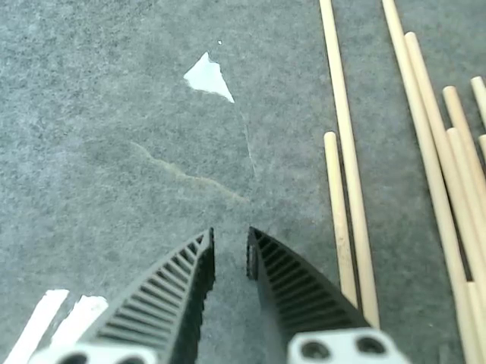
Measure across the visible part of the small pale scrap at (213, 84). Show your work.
Actual size ≈ 3.0 cm
Edge pixels: (194, 65), (232, 103)
Apparent size = √((232 − 194)² + (103 − 65)²) = 54 px
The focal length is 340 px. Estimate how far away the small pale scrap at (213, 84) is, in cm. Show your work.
Distance = focal length × actual size ÷ apparent size = 340 × 3.0 ÷ 54 = 18.9 cm
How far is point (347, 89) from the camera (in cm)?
17.4
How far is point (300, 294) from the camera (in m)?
0.096
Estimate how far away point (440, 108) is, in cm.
16.9
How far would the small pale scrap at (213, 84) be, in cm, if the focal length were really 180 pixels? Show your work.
Distance = focal length × actual size ÷ apparent size = 180 × 3.0 ÷ 54 = 10.0 cm
